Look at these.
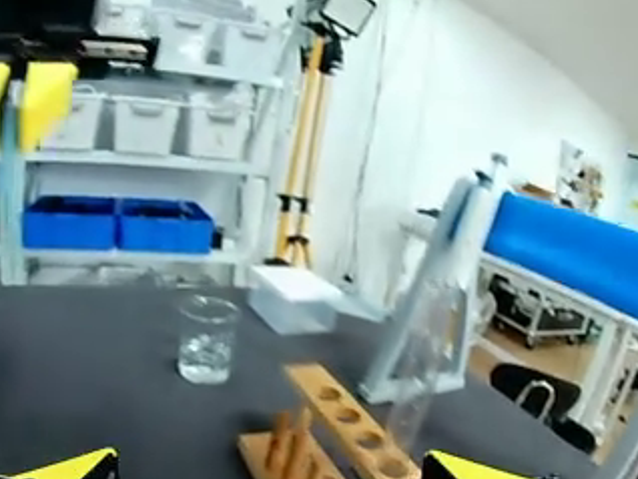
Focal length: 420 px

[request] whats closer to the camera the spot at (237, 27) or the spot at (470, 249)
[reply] the spot at (470, 249)
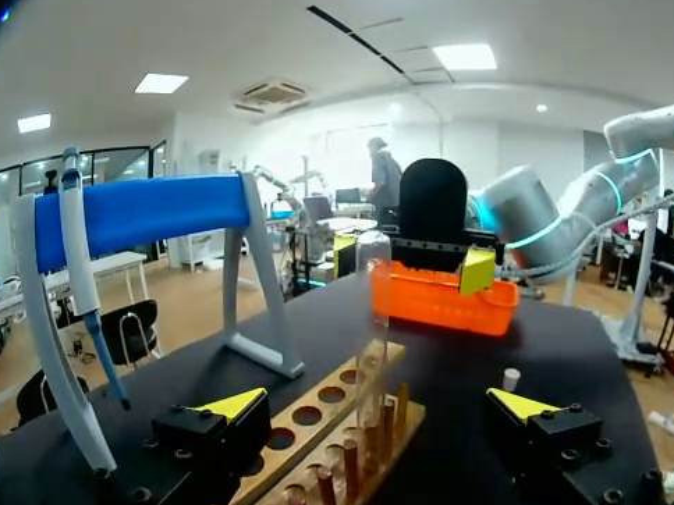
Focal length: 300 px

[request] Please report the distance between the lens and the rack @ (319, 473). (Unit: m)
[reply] 0.15 m
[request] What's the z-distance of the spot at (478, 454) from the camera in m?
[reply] 0.22 m
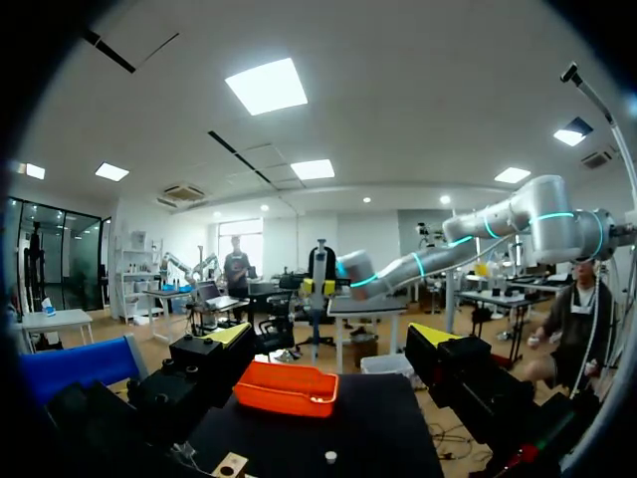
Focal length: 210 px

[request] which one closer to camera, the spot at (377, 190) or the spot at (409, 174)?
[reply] the spot at (409, 174)
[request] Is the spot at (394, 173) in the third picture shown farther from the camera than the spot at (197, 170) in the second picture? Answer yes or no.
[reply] no
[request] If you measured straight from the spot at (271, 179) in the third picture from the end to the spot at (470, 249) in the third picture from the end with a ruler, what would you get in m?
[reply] 1.61 m
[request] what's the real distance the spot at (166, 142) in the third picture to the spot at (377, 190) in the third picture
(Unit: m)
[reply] 3.62 m
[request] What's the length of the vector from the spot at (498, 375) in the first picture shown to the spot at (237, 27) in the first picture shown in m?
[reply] 1.73 m
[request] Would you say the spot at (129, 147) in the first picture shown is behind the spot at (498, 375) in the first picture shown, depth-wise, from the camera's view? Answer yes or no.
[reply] yes
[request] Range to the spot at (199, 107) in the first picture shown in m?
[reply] 1.67 m
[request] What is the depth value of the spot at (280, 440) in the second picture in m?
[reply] 0.26 m
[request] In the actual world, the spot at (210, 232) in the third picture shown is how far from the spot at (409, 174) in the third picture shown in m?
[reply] 5.61 m
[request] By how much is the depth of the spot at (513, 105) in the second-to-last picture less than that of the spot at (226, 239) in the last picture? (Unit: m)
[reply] 2.30 m
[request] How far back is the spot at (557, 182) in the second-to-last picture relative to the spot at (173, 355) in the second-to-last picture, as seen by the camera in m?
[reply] 3.49 m
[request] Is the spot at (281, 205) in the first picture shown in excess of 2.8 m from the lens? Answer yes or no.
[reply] no
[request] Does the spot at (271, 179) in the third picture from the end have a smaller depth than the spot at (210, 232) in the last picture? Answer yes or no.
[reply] yes
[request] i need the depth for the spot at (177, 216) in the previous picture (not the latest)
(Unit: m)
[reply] 0.28 m
